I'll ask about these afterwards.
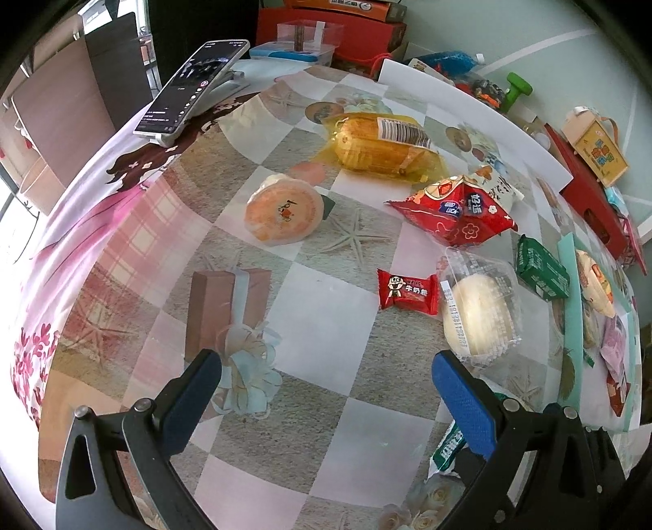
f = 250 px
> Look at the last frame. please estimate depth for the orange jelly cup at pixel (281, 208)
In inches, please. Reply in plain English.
5.4 inches, roughly.
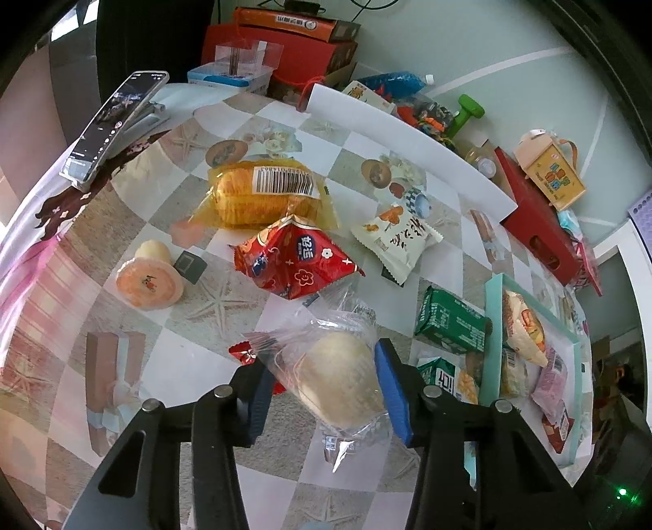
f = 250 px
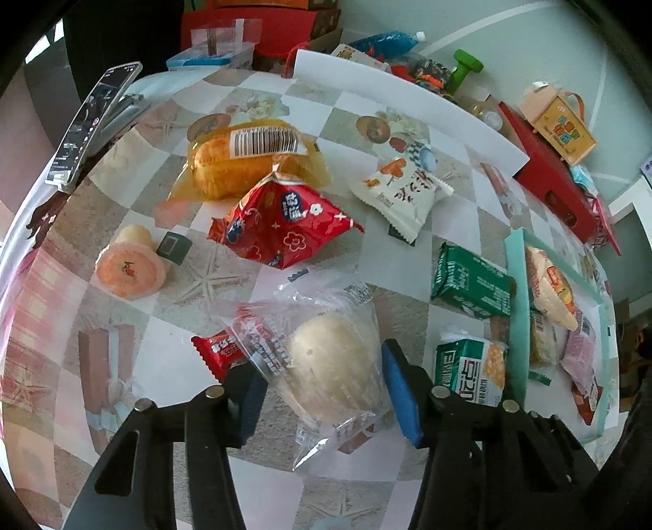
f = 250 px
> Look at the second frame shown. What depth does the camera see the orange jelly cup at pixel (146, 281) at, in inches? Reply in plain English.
The depth is 4.9 inches.
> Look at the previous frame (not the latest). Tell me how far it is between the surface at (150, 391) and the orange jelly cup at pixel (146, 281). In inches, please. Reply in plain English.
2.8 inches
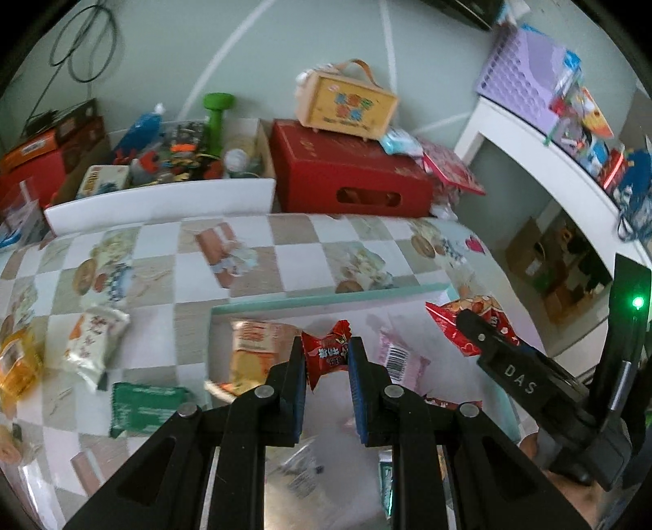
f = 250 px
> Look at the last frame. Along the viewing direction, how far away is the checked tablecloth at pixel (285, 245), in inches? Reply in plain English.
It's roughly 11.9 inches from the lens.
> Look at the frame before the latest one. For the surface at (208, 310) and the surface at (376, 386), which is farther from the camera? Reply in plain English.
The surface at (208, 310), I'd say.
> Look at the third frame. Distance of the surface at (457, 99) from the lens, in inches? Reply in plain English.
Maybe 16.7 inches.
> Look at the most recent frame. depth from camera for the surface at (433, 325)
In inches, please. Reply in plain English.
11.1 inches, roughly.
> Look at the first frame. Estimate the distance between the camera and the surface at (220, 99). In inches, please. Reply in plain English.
Its depth is about 8.5 inches.
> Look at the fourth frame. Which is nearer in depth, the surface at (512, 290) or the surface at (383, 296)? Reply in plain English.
the surface at (383, 296)
